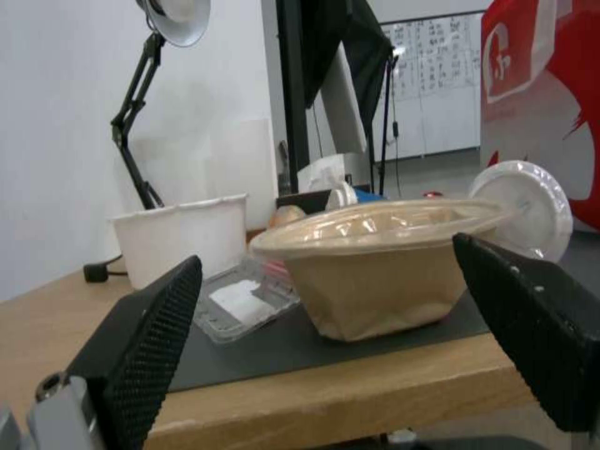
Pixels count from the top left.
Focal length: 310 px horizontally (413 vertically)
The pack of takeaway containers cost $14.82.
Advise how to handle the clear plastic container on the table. Grip it gently by its sides, since thin clear plastic can bend or crack.
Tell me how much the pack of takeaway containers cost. $14.82
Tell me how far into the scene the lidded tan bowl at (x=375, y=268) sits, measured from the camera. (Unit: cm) 19.6 centimetres.
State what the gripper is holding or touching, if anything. Nothing, as far as can be seen
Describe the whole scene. A wooden table with a dark mat holds food containers, including a tan bowl with a clear lid, a white tub and a clear plastic box. A desk lamp stands at the back left, and a large red and white object is on the right. A whiteboard with writing is visible in the background, and two black gripper fingers frame the view.
